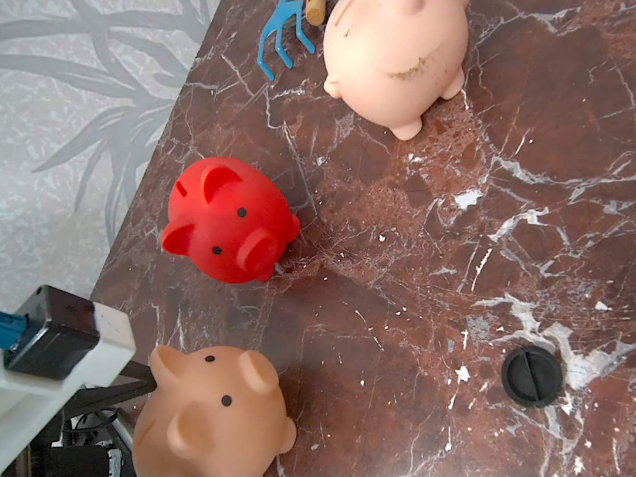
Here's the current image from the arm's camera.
If the image were mirrored left-to-right, which side would the peach piggy bank at (x=396, y=35) be on relative to the red piggy bank at (x=232, y=223), right or left?
Answer:
left
Always grabbing the leftmost remaining item in view, which of the red piggy bank at (x=232, y=223) or the peach piggy bank at (x=396, y=35) gets picked second?
Answer:
the peach piggy bank
